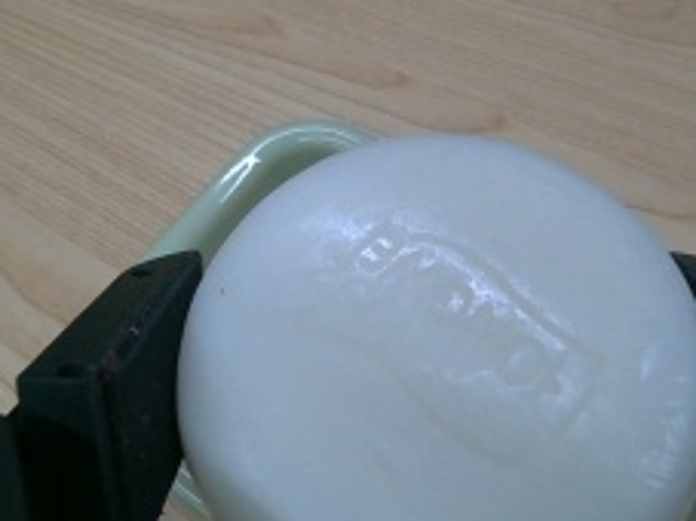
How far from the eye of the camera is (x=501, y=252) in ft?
0.26

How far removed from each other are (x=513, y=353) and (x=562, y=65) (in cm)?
15.1

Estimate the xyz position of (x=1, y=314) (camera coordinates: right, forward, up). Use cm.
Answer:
(-9.0, 17.7, -1.4)

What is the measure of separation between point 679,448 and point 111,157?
174mm

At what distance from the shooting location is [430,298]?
7.7 cm

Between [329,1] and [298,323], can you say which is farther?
[329,1]

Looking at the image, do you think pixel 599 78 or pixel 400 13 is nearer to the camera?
pixel 599 78

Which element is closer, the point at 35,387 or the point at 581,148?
the point at 35,387

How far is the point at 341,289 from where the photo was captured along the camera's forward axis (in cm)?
7.9

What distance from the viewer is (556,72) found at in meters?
0.20

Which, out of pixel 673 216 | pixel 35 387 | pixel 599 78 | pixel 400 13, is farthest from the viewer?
pixel 400 13

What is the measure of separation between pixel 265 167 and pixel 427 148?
70mm

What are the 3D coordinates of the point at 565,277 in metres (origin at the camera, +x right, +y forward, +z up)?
(0.026, 0.078, -0.002)

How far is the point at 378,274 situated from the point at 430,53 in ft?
0.48

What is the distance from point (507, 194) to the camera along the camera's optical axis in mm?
84

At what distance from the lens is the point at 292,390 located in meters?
0.08

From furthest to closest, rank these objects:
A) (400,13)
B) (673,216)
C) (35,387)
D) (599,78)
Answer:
(400,13) → (599,78) → (673,216) → (35,387)

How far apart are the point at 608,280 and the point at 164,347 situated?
54 mm

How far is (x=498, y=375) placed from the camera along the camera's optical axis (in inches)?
2.89

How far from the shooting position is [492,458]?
0.07 meters

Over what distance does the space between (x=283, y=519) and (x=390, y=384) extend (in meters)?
0.02

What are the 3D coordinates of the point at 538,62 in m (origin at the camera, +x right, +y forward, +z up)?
(0.058, 0.201, 0.060)

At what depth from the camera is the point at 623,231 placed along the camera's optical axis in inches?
3.24
